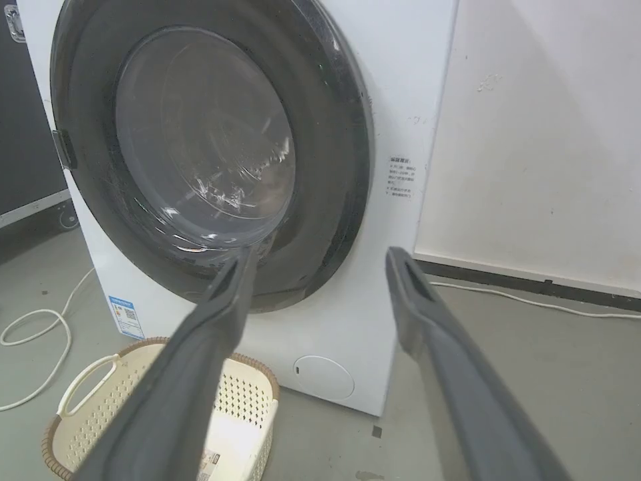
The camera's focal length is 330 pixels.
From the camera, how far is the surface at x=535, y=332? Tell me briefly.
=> Depth: 83.4 centimetres.
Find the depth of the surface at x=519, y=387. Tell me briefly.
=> 68.6 centimetres, roughly.
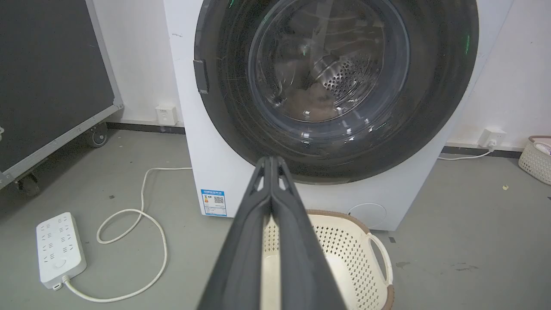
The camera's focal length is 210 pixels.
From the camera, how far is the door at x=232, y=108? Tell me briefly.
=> Depth: 44.4 centimetres.
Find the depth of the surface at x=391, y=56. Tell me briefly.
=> 39.9 centimetres, roughly.
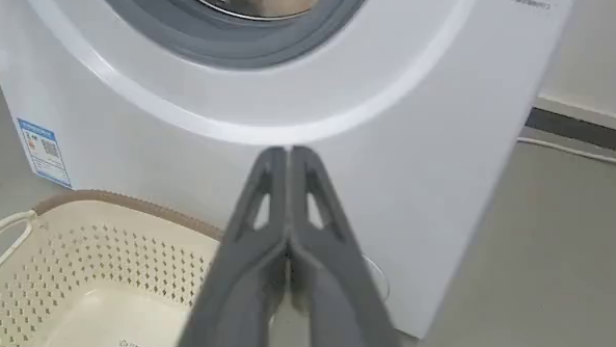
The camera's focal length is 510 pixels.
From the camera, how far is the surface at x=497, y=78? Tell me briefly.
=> Depth: 38.1 centimetres.
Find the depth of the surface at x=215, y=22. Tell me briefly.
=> 53.9 centimetres, roughly.
